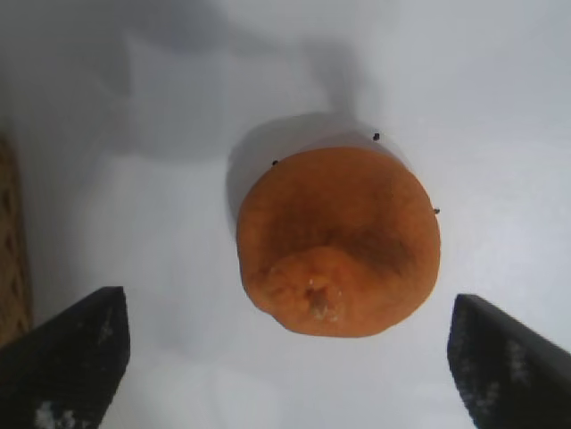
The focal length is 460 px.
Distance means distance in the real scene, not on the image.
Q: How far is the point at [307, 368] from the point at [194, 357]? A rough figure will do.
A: 6 cm
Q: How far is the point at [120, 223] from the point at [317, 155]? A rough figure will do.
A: 11 cm
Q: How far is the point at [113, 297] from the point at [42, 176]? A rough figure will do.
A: 16 cm
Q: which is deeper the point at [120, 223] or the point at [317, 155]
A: the point at [120, 223]
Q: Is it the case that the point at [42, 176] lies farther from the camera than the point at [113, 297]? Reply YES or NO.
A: YES
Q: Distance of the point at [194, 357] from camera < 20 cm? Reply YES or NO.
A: NO
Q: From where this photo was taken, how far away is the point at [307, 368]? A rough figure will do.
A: 24 cm
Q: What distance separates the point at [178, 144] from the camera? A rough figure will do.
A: 23 cm
